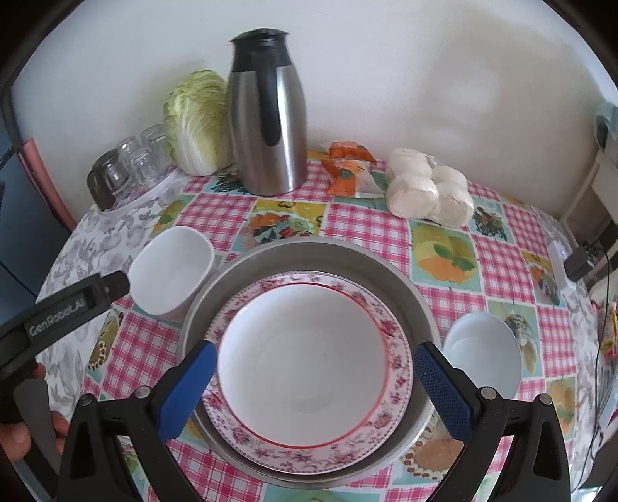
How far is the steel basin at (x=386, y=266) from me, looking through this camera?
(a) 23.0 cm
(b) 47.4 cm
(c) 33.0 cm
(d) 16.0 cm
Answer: a
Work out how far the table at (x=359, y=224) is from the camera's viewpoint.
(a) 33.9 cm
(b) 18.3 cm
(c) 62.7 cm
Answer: a
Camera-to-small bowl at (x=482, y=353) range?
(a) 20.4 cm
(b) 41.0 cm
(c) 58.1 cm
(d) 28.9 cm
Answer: a
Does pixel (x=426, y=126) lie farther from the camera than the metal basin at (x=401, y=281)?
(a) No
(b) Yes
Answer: b
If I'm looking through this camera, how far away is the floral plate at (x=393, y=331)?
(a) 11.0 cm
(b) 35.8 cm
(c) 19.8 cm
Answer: c
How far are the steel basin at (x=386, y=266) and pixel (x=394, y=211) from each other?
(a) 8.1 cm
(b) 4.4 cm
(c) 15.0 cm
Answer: c
